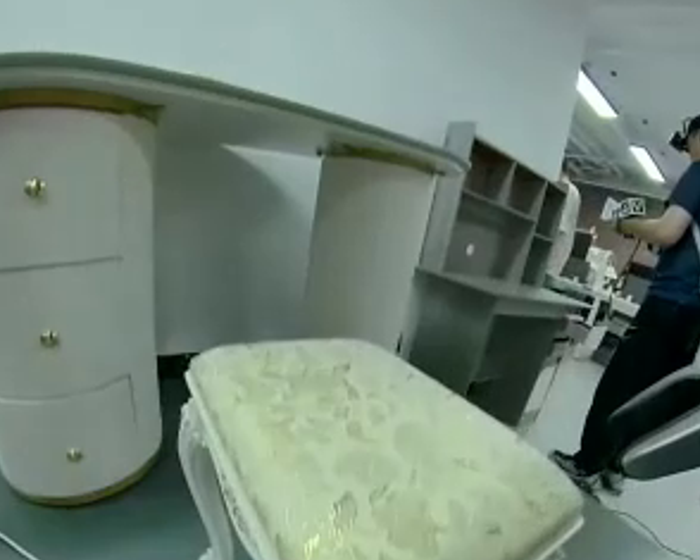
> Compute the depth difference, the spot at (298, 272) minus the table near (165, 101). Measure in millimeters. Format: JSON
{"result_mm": 761}
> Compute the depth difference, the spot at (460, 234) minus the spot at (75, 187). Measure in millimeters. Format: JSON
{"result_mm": 1253}
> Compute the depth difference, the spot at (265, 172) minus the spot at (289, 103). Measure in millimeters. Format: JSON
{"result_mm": 538}
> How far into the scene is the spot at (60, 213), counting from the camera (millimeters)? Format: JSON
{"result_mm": 474}
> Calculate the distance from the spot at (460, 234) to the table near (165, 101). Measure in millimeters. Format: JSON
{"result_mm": 1431}
